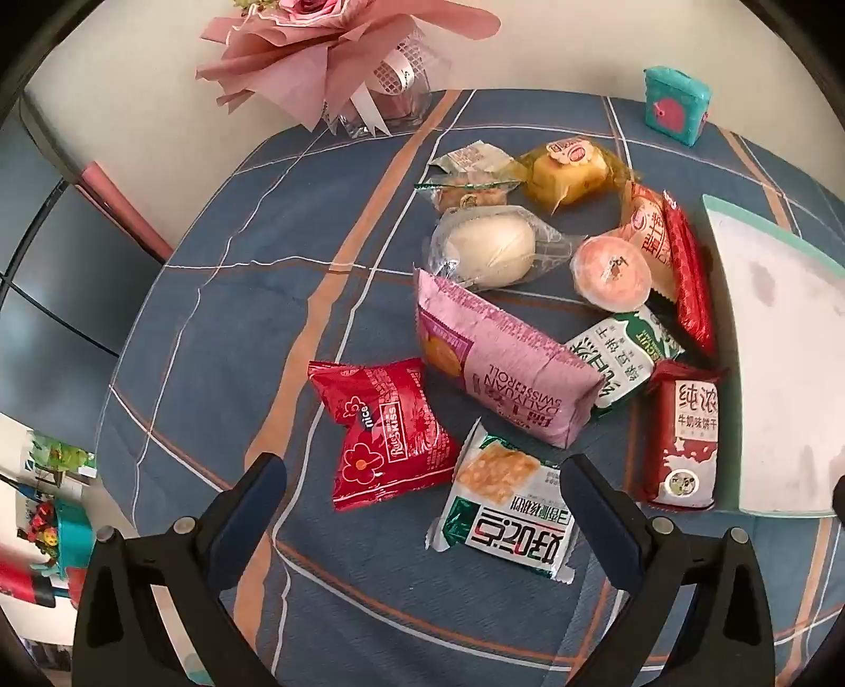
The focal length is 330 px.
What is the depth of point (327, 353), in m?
0.219
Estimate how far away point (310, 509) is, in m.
0.177
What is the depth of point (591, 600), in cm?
11.5
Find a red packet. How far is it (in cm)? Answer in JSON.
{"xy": [397, 449], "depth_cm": 14.4}
